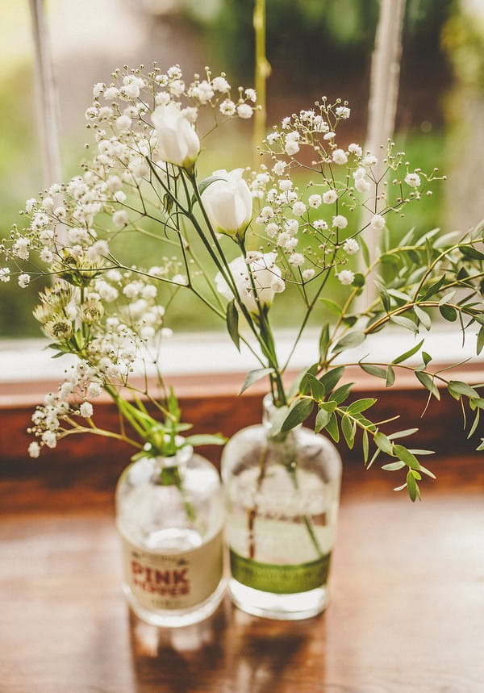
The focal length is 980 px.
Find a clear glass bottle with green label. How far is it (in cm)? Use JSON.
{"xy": [280, 518], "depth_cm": 76.0}
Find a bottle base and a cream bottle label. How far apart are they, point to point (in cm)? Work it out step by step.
Bottle base: pixel (278, 602), depth ~ 78.5 cm
Cream bottle label: pixel (173, 574), depth ~ 74.9 cm
Gap in the image plane ~ 8.8 cm
Depth gap = 78.5 - 74.9 = 3.6 cm
Total distance = sqrt(gap in the image plane**2 + depth gap**2) = sqrt(8.8**2 + 3.6**2) = 9.5 cm
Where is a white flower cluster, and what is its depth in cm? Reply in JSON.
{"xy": [323, 198], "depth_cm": 62.3}
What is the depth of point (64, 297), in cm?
66.1
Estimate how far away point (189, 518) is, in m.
0.793
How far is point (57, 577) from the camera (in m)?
0.834
